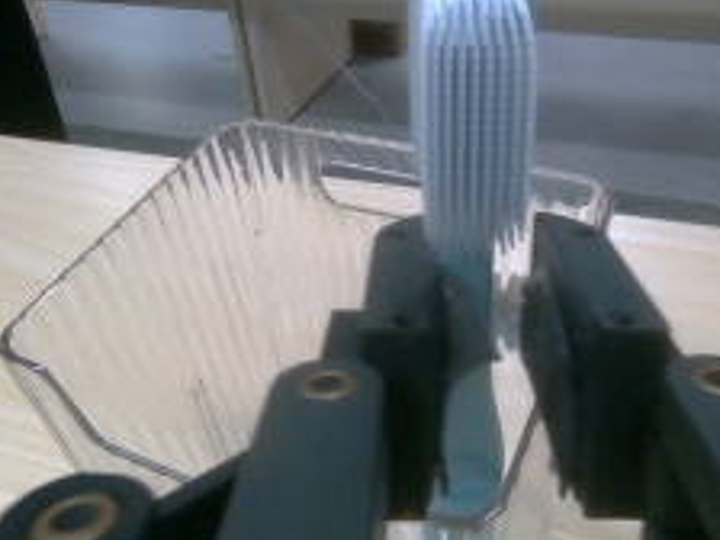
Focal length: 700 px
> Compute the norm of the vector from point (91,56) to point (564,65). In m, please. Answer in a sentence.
A straight line from point (91,56) to point (564,65) would be 1.48 m long.
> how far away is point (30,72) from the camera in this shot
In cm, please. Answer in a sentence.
The estimated depth of point (30,72) from the camera is 127 cm.
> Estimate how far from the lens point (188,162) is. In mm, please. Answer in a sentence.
Seen from the camera, point (188,162) lies at a depth of 185 mm.
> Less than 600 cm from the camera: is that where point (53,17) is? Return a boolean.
True
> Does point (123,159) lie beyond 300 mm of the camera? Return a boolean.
True
